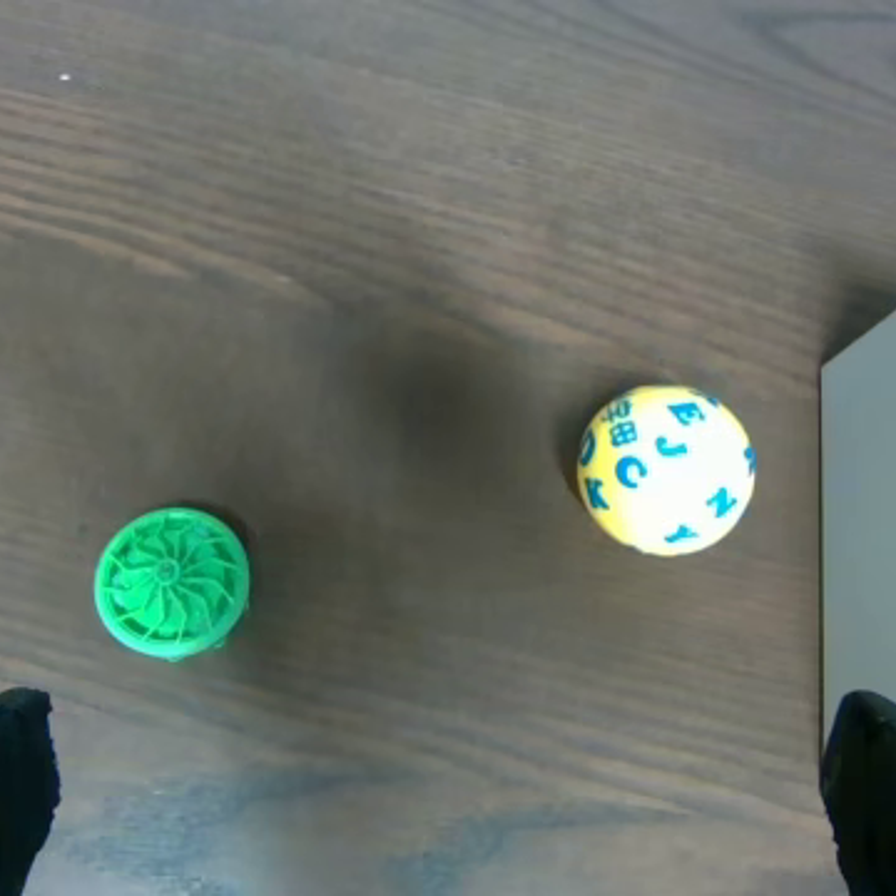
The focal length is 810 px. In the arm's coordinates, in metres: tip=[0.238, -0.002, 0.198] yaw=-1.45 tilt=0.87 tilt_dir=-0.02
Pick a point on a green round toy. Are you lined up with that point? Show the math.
Green round toy: pixel (170, 586)
Where the gripper would land if lowered vertically: (328, 768)
Gap right in the picture ≈ -0.058 m
Gap up in the picture ≈ 0.057 m
Picture right, in the arm's axes = (cos(yaw), sin(yaw)) = (cos(-1.45), sin(-1.45)) = (0.121, -0.993)
Picture up, in the arm's axes = (-sin(yaw), cos(yaw)) = (0.993, 0.121)
Move = gap right * picture right + gap up * picture up = -0.058 * (0.121, -0.993) + 0.057 * (0.993, 0.121) = (0.050, 0.064) m
Target = tip + move = (0.238, -0.002) + (0.050, 0.064) = (0.288, 0.062) m
Distance to move = sqrt(0.050^2 + 0.064^2) = 0.081 m
Lined up (within 0.02 m)? 0.081 >= 0.02, so no
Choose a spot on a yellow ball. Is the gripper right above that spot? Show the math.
Yellow ball: pixel (663, 451)
Where the gripper would land if lowered vertically: (328, 768)
Gap right in the picture ≈ 0.108 m
Gap up in the picture ≈ 0.103 m
Picture right, in the arm's axes = (cos(yaw), sin(yaw)) = (cos(-1.45), sin(-1.45)) = (0.121, -0.993)
Picture up, in the arm's axes = (-sin(yaw), cos(yaw)) = (0.993, 0.121)
Move = gap right * picture right + gap up * picture up = 0.108 * (0.121, -0.993) + 0.103 * (0.993, 0.121) = (0.115, -0.095) m
Target = tip + move = (0.238, -0.002) + (0.115, -0.095) = (0.353, -0.097) m
Distance to move = sqrt(0.115^2 + (-0.095)^2) = 0.149 m
Lined up (within 0.02 m)? 0.149 >= 0.02, so no
